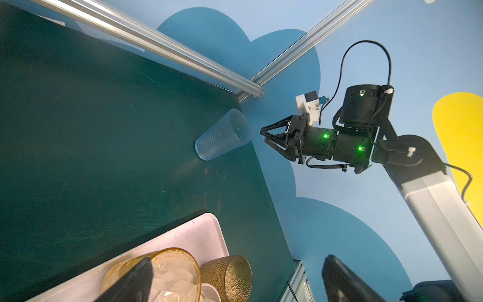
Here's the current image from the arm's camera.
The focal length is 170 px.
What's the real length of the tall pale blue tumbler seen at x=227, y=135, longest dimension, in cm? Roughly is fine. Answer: 15 centimeters
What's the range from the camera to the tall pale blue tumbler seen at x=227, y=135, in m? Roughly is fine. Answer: 0.38 meters
